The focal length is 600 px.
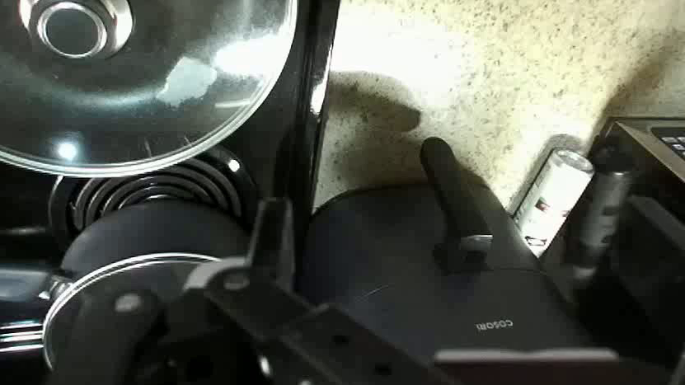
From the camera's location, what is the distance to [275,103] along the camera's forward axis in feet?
1.750

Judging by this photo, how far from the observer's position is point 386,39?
1.901ft

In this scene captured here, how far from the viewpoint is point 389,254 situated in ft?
1.957

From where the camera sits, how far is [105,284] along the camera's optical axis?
0.458 meters

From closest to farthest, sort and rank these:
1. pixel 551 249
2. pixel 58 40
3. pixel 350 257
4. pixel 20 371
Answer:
pixel 58 40, pixel 350 257, pixel 20 371, pixel 551 249

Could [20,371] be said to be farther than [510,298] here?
Yes

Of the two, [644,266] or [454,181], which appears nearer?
[644,266]

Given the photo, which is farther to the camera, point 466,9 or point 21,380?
point 21,380

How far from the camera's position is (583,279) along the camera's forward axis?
30.74 inches

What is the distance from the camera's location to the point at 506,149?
70.8cm

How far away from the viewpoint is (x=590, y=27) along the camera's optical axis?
24.95 inches

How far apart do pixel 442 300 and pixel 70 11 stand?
37.8 centimetres

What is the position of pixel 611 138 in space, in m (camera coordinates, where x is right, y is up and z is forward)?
(0.320, 0.064, 0.717)

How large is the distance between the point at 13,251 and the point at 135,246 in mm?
174

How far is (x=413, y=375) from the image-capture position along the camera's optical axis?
0.085 m

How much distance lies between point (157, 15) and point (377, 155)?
30.9cm

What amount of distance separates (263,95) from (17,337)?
415 mm

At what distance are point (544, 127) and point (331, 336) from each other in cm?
66.1

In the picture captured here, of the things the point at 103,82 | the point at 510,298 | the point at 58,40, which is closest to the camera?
the point at 58,40

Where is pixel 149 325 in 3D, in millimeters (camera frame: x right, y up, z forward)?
(-32, -22, 103)

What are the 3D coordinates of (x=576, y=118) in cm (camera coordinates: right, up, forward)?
(27.5, 8.8, 70.6)

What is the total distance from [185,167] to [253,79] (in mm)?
139

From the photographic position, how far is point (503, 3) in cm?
58.8
